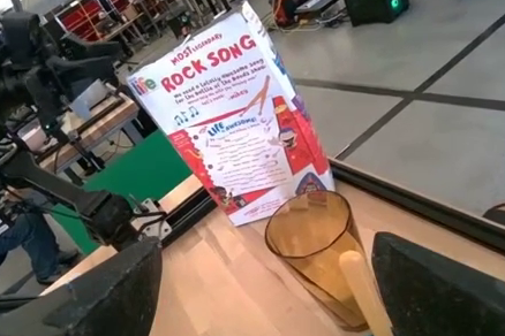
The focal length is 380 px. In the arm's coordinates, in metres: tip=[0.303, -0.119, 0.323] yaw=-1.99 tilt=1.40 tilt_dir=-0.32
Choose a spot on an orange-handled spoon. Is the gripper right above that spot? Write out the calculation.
Orange-handled spoon: at (363, 290)
Going straight down, the gripper lands: below the image
Offset right in the image ≈ 0.011 m
Offset up in the image ≈ 0.126 m
Image right, in the arm's axes = (cos(yaw), sin(yaw)) = (cos(-1.99), sin(-1.99)) = (-0.407, -0.913)
Image up, in the arm's axes = (-sin(yaw), cos(yaw)) = (0.913, -0.407)
Move = offset right × image right + offset up × image up = 0.011 × (-0.407, -0.913) + 0.126 × (0.913, -0.407) = (0.111, -0.061) m
Goal = tip + move = (0.303, -0.119) + (0.111, -0.061) = (0.414, -0.180) m
Length of the move = √(0.111² + (-0.061)²) = 0.127 m
Lined up (within 0.02 m)? 0.127 ≥ 0.02, so no
